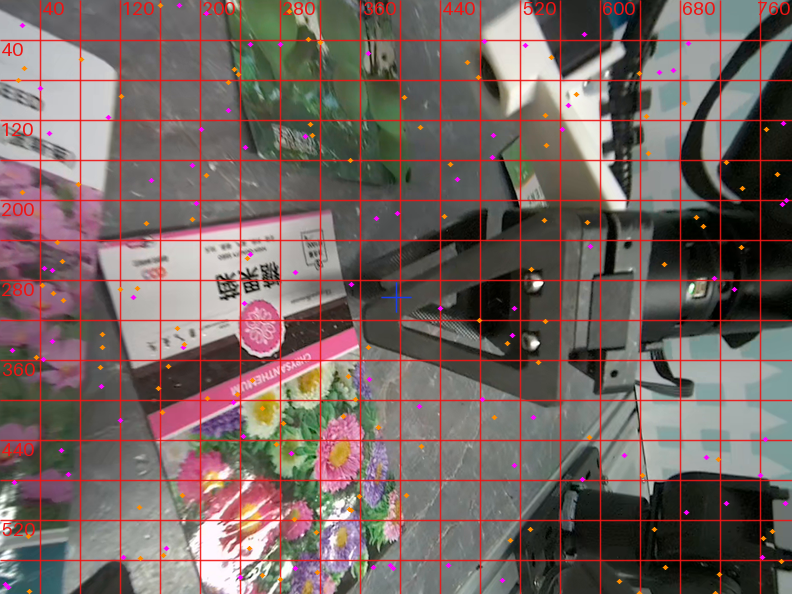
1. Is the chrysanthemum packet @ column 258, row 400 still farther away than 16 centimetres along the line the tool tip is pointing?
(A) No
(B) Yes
(A)
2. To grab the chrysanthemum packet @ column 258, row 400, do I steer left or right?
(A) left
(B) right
(A)
